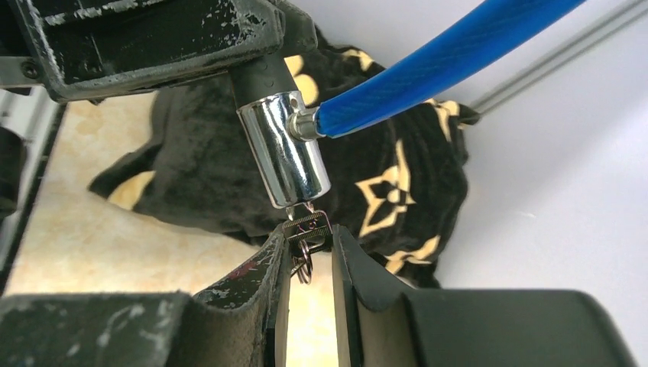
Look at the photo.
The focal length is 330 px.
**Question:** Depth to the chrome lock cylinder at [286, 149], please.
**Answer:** 11.9 cm.

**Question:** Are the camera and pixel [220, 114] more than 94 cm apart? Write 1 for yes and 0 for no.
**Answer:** 0

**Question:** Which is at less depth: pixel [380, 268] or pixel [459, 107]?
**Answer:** Pixel [380, 268].

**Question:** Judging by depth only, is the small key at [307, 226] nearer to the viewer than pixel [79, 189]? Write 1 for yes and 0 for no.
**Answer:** 1

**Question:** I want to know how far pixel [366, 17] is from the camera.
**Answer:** 53.3 cm.

